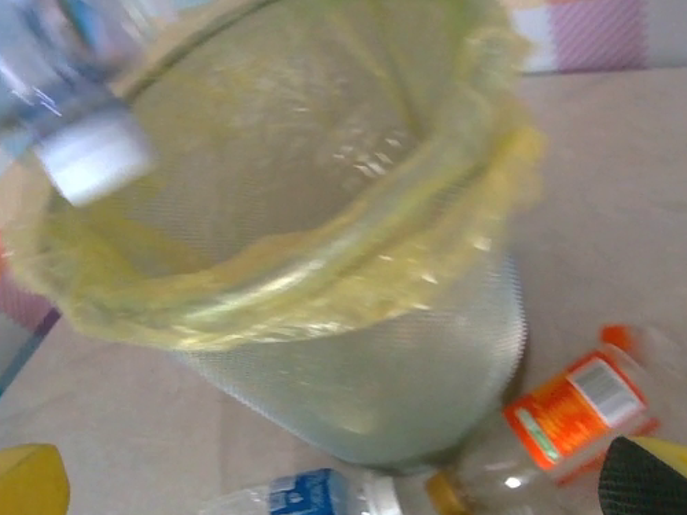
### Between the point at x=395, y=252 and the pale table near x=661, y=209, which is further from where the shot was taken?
the pale table near x=661, y=209

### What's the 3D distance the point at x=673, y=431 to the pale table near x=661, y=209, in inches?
7.7 inches

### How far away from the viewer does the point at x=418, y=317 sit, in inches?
10.4 inches

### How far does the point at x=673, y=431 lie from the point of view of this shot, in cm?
36.0 centimeters

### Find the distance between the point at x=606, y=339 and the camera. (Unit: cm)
38.8 centimeters

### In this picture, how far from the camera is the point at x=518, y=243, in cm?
50.5 centimeters

